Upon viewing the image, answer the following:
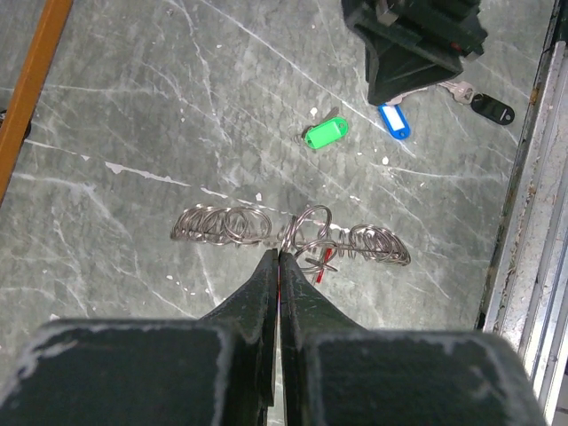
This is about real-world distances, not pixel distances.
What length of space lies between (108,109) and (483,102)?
414 millimetres

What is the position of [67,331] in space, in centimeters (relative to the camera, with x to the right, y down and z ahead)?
(-2.1, 1.1, 3.4)

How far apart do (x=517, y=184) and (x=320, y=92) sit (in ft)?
0.769

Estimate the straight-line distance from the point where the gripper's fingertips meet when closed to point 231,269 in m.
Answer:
0.234

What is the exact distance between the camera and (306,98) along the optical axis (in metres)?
0.383

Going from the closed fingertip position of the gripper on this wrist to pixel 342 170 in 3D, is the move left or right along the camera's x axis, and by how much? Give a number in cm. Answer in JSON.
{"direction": "right", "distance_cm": 6.2}

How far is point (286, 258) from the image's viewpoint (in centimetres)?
13.0

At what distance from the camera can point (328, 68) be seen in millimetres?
384

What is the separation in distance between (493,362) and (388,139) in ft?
1.215

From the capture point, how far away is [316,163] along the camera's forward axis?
0.377 m

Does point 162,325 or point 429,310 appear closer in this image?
point 162,325

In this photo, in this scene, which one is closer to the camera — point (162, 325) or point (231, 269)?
point (162, 325)

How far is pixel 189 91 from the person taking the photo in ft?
1.274

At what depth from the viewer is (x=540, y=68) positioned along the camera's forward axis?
1.239 ft

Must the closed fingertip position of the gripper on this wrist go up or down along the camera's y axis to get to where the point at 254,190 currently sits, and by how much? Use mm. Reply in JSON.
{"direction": "up", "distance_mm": 46}

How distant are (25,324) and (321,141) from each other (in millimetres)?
380

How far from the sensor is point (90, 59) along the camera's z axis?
395mm

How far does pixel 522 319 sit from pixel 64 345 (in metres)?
0.435

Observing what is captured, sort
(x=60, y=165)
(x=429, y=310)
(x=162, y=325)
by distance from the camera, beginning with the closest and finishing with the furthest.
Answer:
(x=162, y=325) → (x=429, y=310) → (x=60, y=165)

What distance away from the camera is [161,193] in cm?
38.1

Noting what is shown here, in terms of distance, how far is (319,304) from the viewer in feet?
0.293

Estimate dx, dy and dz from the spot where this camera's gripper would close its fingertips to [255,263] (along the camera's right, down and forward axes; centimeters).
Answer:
(-3.1, 3.2, 22.3)

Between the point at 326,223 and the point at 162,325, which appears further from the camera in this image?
the point at 326,223

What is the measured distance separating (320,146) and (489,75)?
203 millimetres

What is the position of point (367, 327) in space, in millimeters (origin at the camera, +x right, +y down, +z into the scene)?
(89, 117, 364)

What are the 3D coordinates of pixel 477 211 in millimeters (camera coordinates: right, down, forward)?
(207, -4, 369)

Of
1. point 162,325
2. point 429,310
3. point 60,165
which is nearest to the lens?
point 162,325
